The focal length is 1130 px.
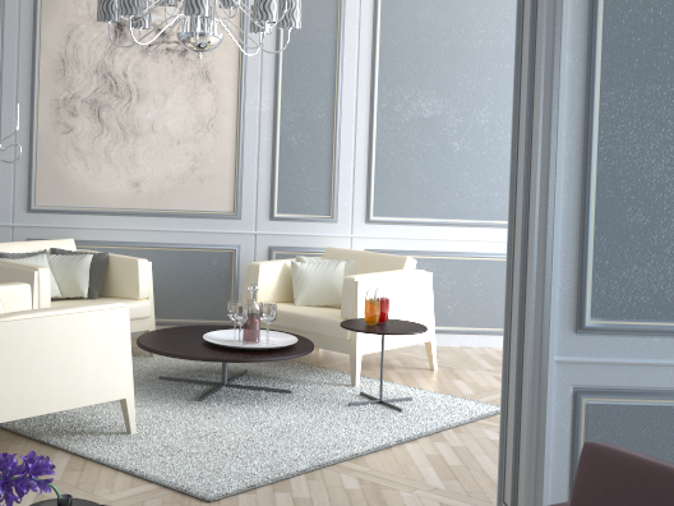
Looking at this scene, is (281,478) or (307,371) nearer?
(281,478)

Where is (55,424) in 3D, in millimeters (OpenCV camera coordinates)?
(-1195, 727, 4817)

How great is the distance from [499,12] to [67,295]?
10.2ft

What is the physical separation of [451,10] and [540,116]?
12.2 feet

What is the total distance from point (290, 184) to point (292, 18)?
5.47 feet

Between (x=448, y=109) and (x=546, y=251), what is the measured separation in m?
3.69

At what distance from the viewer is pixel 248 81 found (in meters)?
6.79

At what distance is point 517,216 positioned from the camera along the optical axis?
11.6 feet

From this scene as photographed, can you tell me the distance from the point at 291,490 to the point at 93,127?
328cm

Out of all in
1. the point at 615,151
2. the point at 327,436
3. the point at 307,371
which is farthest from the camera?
the point at 307,371

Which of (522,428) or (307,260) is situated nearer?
(522,428)

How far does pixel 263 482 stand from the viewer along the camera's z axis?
4.22 metres

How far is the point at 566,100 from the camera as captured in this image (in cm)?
330

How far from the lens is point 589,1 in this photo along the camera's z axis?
3.28 metres

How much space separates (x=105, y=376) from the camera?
4620 mm

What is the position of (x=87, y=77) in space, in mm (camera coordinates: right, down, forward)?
(-1504, -1055, 6690)

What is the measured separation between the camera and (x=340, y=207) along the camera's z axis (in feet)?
22.8

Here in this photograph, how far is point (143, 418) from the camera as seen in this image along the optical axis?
5.00m

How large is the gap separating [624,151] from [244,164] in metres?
3.79

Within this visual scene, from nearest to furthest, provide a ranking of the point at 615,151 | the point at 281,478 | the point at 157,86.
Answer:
1. the point at 615,151
2. the point at 281,478
3. the point at 157,86

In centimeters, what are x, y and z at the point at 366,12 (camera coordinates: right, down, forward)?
(18, -146, 682)

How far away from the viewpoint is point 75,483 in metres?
4.11

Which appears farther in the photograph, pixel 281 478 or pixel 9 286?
pixel 9 286
